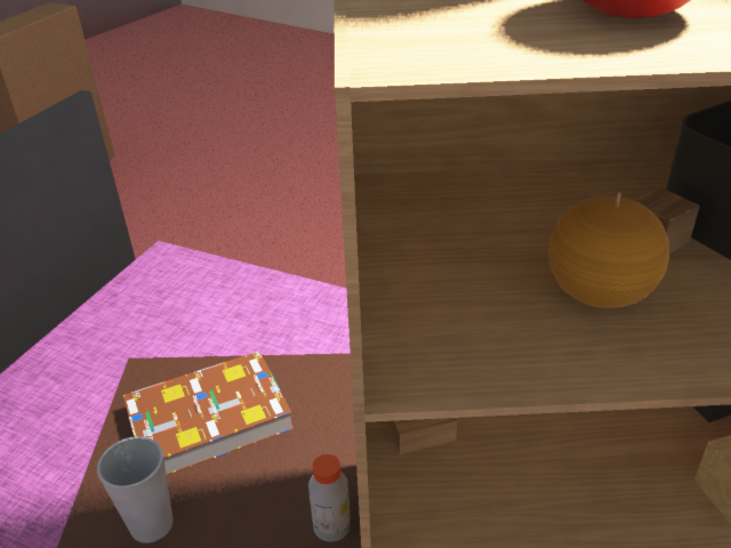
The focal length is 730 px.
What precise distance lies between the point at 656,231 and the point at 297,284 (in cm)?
81.4

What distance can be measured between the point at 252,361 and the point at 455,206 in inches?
19.82

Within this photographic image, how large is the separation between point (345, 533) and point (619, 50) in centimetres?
65.1

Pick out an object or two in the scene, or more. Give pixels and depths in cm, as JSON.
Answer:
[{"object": "cup", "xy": [143, 497], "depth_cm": 77.9}, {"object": "bottle", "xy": [329, 499], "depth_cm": 78.5}, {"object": "book", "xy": [210, 411], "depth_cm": 95.3}]

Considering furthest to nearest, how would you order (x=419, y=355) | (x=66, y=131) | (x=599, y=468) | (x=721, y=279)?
(x=66, y=131), (x=599, y=468), (x=721, y=279), (x=419, y=355)

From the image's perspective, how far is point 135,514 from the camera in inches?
31.27

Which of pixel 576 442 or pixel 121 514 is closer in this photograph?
pixel 576 442

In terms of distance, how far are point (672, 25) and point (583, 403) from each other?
21.4cm

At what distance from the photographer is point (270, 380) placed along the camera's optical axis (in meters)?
0.995

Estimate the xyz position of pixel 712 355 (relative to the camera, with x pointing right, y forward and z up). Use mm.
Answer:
(220, 464, -52)

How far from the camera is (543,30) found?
36.4 centimetres

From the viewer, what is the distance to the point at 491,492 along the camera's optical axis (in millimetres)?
627

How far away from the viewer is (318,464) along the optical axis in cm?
78.5

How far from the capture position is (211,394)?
0.978 meters

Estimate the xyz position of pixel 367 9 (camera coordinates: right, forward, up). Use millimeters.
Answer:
(1, 399, 144)

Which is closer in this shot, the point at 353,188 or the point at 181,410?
the point at 353,188

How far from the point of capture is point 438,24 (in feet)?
1.232

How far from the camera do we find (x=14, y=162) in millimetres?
1108
